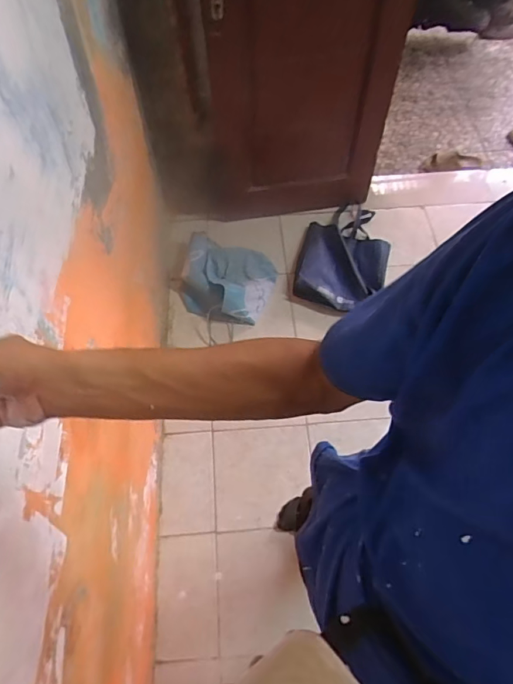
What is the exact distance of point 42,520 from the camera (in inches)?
23.18

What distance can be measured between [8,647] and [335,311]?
1356 mm

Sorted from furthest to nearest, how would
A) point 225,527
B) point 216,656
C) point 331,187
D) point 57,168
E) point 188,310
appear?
point 331,187
point 188,310
point 225,527
point 216,656
point 57,168

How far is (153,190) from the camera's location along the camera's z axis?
167.0cm

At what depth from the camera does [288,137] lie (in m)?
1.596

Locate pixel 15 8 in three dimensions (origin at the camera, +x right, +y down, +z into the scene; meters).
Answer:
(-0.302, -0.418, 0.577)

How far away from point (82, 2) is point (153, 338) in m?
0.848

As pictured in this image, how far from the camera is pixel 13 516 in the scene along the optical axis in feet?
1.701

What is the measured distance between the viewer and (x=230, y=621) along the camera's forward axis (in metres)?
1.192

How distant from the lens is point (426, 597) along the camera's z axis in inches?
14.60

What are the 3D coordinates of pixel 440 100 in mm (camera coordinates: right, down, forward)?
(939, -1236, 2356)

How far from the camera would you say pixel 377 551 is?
43.0cm

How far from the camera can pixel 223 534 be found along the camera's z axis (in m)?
1.281

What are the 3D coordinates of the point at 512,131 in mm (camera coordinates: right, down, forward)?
(1260, -1035, 2264)

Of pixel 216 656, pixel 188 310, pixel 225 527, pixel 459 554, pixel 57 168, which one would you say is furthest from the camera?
pixel 188 310

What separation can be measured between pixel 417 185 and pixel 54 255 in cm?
168.8

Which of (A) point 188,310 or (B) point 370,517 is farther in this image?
(A) point 188,310

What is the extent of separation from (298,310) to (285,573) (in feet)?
2.755

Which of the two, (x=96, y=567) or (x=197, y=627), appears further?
(x=197, y=627)

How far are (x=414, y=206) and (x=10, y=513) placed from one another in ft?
6.075

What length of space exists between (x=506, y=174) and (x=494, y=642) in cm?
221.4

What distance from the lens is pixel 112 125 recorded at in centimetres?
136.2

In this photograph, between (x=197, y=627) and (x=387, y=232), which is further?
(x=387, y=232)
